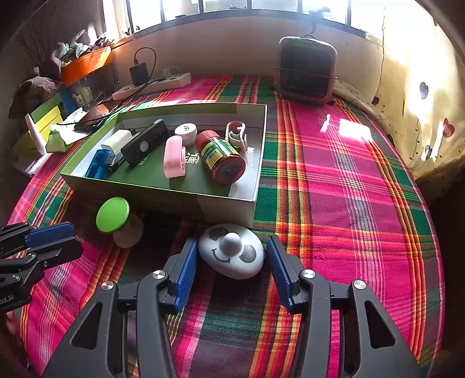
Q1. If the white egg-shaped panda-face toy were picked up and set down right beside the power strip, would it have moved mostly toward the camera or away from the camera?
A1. Away from the camera.

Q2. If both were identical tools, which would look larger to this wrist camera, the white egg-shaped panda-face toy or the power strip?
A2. The white egg-shaped panda-face toy.

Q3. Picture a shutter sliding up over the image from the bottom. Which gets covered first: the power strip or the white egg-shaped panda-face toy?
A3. The white egg-shaped panda-face toy.

